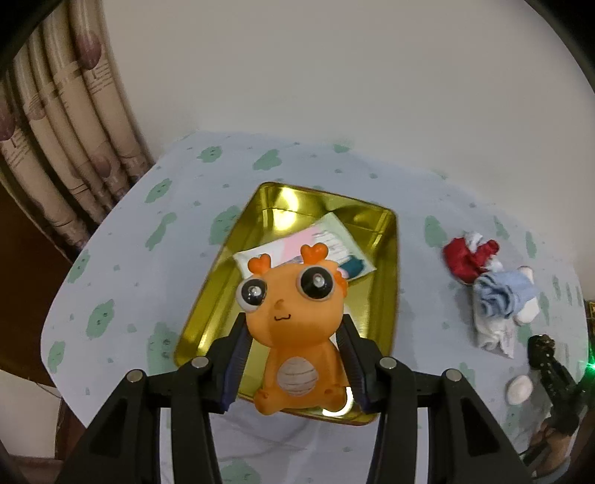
**Question:** Say the depth of the spot at <329, 369>. Tell me briefly.
**Answer:** Around 9.4 centimeters.

**Question:** What's the distance from my viewpoint to the spot at <302, 340>? Tell me briefly.
**Answer:** Roughly 9.3 centimeters.

**Question:** Tell me the distance between the camera and the spot at <351, 135>. Tell me briefly.
**Answer:** I'd estimate 38.0 centimeters.

**Question:** I wonder if the spot at <351, 290> is further away from the camera than the spot at <216, 373>.
**Answer:** yes

**Question:** Which one is less deep in the scene, the spot at <249, 438> or the spot at <210, 332>? Tell me briefly.
**Answer:** It looks like the spot at <249, 438> is nearer.

**Question:** What is the Euclidean distance between the spot at <351, 135> and the spot at <249, 438>? Tell me briefly.
**Answer:** Approximately 48.0 centimeters.

